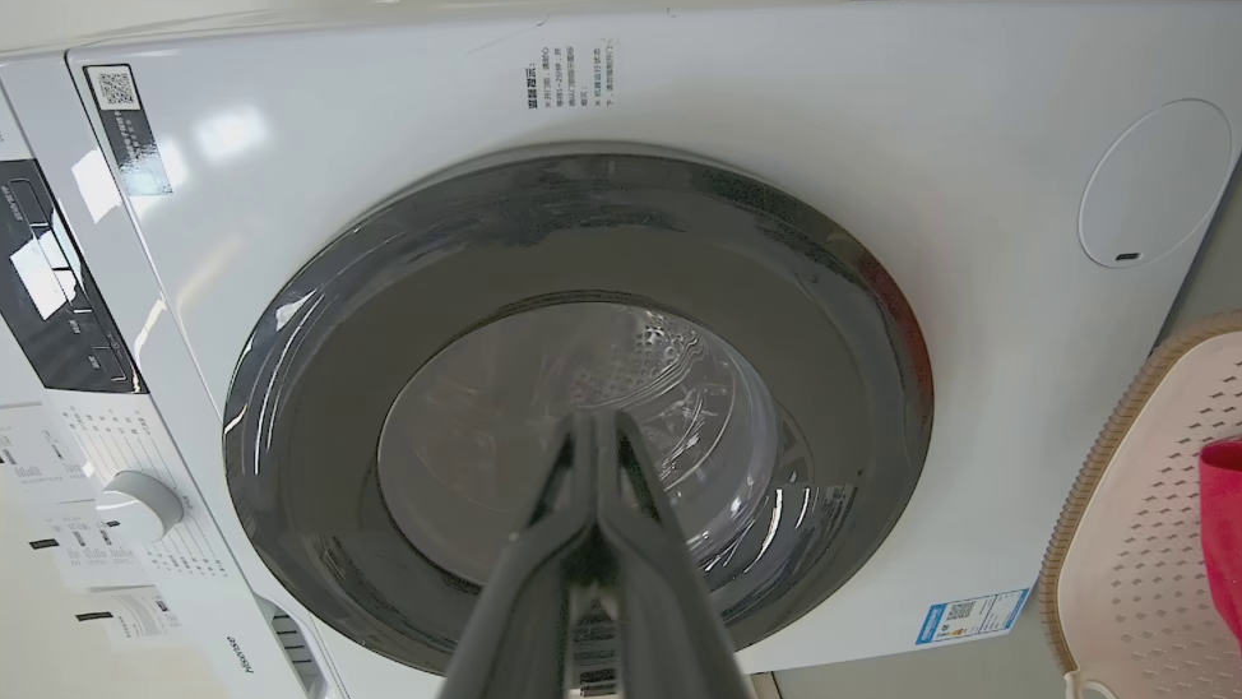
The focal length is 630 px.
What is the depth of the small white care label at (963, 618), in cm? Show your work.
True size ≈ 9.5 cm
Opposite edges: (922, 626), (1021, 609)
Size in pixels = sqrt((1021 - 922)^2 + (626 - 609)^2) = 100 px
Distance from the camera = focal length * true size / size in pixels = 630 * 9.5 / 100 = 59.9 cm
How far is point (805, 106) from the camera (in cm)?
33.0
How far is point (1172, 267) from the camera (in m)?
0.390
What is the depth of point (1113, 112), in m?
0.338
